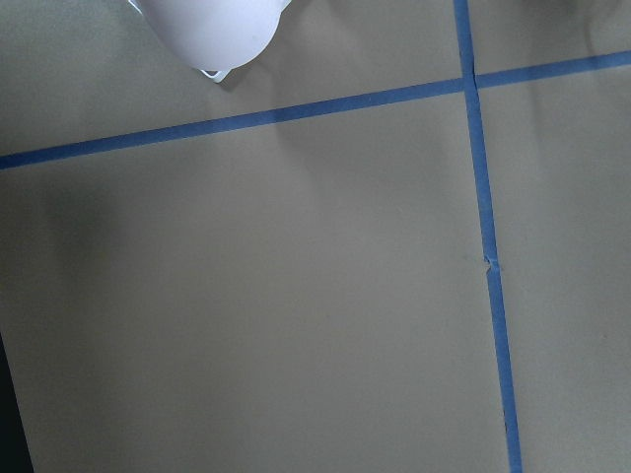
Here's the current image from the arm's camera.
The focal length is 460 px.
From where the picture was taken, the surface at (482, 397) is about 14.1 inches away.
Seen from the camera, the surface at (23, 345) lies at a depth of 14.7 inches.
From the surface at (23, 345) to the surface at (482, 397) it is 14.6 inches.
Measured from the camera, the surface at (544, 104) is 13.2 inches away.
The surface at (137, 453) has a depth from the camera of 14.9 inches.
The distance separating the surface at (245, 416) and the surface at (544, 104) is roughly 13.0 inches.
